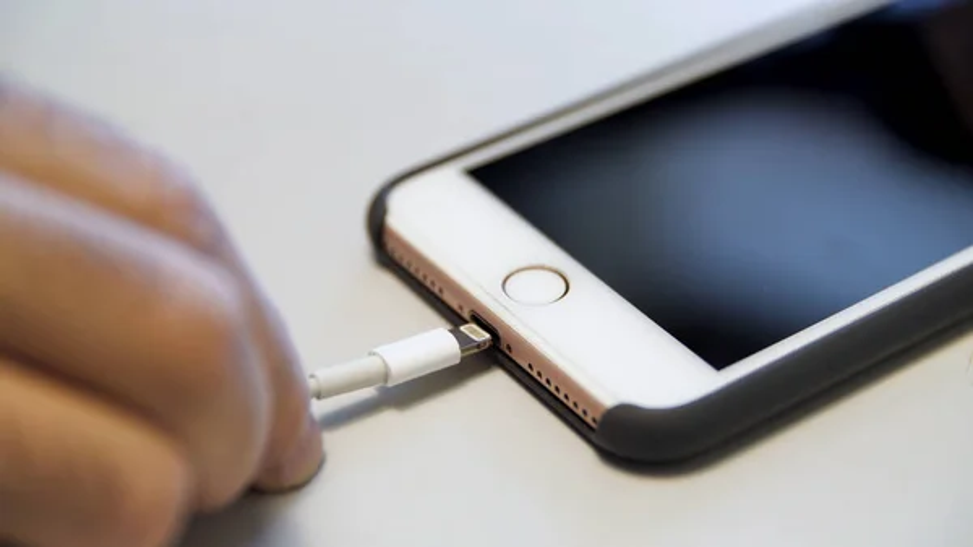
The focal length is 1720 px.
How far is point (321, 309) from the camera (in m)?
0.30
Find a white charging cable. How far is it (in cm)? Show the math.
Location: (401, 361)
Edge pixels: (308, 388), (492, 336)
Size in the image = sqrt((492 - 308)^2 + (388 - 336)^2) = 191 px
Real size: about 3.1 cm
Distance = focal length * real size / size in the image = 1720 * 3.1 / 191 = 27.9 cm
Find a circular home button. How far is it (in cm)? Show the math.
Location: (535, 286)
Edge pixels: (503, 286), (566, 286)
Size in the image = 566 - 503 = 63 px
Real size: about 1.1 cm
Distance = focal length * real size / size in the image = 1720 * 1.1 / 63 = 30.0 cm
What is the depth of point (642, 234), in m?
0.31
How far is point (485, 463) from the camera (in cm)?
27.0
